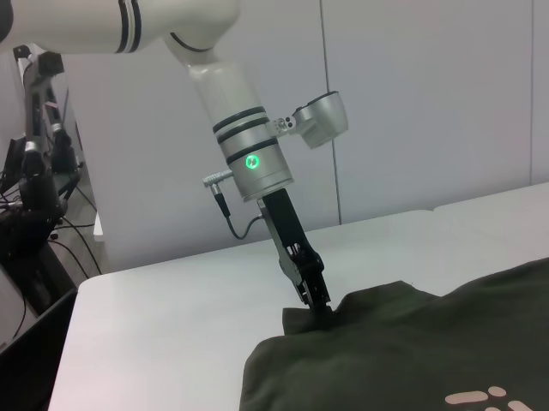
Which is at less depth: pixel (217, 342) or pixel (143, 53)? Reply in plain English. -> The nearer to the camera, of pixel (217, 342) and pixel (143, 53), is pixel (217, 342).
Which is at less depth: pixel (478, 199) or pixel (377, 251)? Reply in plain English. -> The nearer to the camera, of pixel (478, 199) and pixel (377, 251), is pixel (377, 251).
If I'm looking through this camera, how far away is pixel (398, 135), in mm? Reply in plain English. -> Pixel (398, 135) is at a depth of 918 mm.
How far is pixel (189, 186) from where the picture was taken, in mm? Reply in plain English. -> Pixel (189, 186) sits 864 mm from the camera.
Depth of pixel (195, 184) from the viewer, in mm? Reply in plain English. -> The distance from the camera to pixel (195, 184) comes out to 865 mm.
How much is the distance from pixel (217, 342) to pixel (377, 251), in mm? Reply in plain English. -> Measured point to point, pixel (217, 342) and pixel (377, 251) are 305 mm apart.
